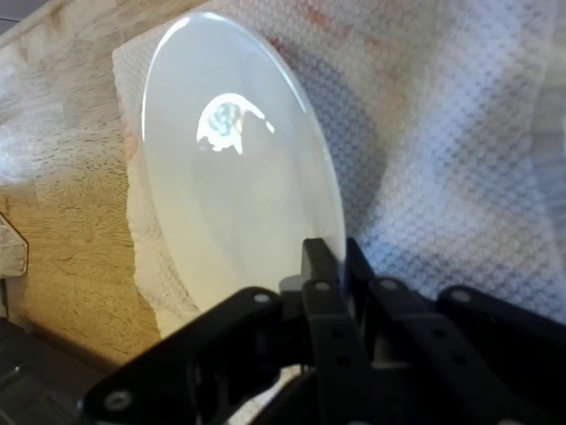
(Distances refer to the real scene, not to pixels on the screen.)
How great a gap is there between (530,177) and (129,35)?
257 millimetres

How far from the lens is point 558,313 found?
0.14 meters

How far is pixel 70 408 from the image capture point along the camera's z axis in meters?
0.31

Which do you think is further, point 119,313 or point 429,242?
point 119,313

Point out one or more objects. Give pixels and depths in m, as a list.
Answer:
- white textured cloth (474, 153): 0.152 m
- white plate (233, 195): 0.228 m

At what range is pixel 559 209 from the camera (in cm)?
14.0

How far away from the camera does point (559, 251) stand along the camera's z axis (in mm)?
141

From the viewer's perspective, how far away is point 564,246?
140mm

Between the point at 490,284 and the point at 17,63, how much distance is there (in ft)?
1.44

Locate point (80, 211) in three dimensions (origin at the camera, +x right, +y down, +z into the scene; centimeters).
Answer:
(-17.8, -0.1, 36.9)

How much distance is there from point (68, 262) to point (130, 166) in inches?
6.20

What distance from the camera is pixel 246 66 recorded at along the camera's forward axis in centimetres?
19.8

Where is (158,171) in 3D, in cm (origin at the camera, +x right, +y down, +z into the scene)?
(-7.5, -2.4, 25.4)

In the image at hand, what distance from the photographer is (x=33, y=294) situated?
462 millimetres

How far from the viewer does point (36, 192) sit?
421 millimetres

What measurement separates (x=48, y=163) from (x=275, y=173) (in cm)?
28.8

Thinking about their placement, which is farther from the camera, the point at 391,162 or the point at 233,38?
the point at 233,38

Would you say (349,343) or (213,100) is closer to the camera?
(349,343)
